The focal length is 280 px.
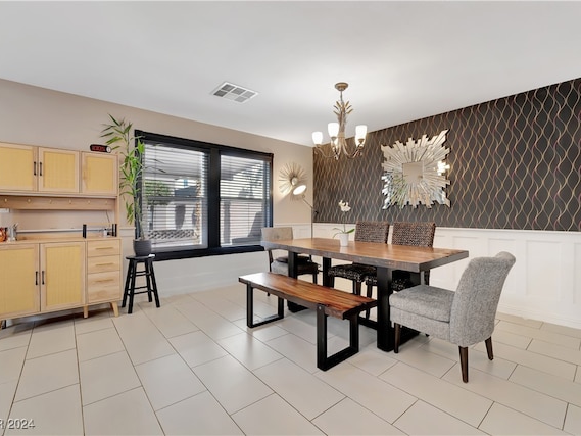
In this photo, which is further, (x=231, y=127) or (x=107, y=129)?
(x=231, y=127)

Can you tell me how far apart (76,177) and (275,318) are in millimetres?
2616

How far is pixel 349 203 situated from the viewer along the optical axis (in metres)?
5.08

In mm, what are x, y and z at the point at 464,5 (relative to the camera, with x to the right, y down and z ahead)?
(1175, -1433, 1810)

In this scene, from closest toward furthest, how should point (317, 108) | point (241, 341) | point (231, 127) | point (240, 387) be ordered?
point (240, 387)
point (241, 341)
point (317, 108)
point (231, 127)

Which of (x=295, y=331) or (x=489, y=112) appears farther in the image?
(x=489, y=112)

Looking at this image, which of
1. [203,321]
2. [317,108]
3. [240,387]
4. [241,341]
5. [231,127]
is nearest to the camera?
[240,387]

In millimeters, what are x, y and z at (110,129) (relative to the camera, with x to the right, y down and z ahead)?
(-2232, -1110, 3566)

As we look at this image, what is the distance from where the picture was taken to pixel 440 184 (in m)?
3.75

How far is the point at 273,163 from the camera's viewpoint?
16.9 ft

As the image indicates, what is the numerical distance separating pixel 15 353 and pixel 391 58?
4.08 m

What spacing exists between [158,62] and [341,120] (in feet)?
6.01

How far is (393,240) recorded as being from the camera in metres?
3.24

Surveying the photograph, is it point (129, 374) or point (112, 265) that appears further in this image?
point (112, 265)

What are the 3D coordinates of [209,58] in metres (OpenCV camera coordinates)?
(-0.72, -1.45, 2.55)

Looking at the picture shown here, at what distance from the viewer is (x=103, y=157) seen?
3.24 m

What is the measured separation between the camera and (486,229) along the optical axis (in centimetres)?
333

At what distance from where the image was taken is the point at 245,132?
4.76 m

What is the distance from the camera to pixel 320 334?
207 cm

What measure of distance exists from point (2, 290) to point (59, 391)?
149 centimetres

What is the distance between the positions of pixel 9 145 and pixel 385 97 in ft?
12.9

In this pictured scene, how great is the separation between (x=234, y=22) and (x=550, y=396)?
10.9 ft

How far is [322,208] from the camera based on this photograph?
18.5 feet
